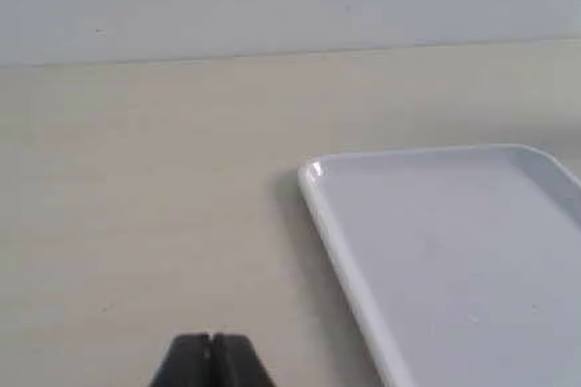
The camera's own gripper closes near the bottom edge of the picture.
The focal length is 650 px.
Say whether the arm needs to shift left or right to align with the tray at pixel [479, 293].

I'm going with right.

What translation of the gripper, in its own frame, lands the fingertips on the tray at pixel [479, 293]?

The gripper should go 14.6 cm to the right, 9.8 cm down and 22.1 cm forward.

